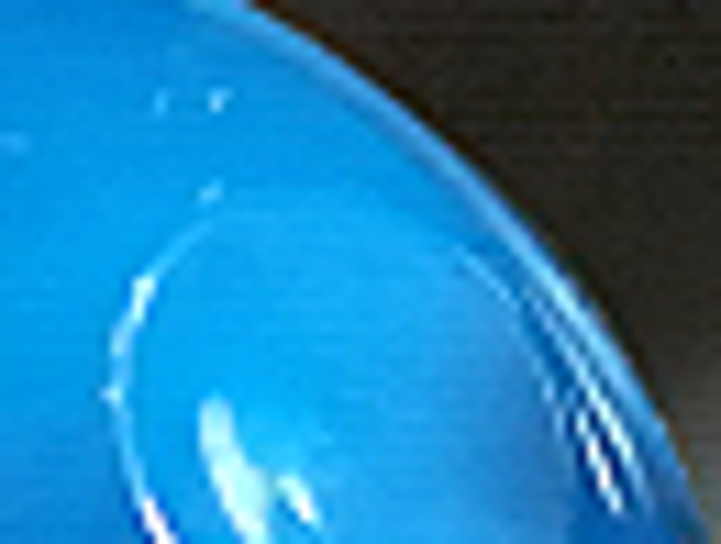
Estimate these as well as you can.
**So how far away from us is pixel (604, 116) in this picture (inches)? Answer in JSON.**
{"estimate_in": 16.4}

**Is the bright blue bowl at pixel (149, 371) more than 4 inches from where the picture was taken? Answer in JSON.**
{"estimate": true}

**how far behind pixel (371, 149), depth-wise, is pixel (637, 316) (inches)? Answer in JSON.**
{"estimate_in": 9.5}

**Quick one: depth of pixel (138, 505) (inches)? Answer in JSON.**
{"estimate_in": 8.0}

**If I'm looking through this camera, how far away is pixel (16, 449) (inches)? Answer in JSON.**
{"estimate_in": 7.8}

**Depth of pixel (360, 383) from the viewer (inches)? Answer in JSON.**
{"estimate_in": 6.9}

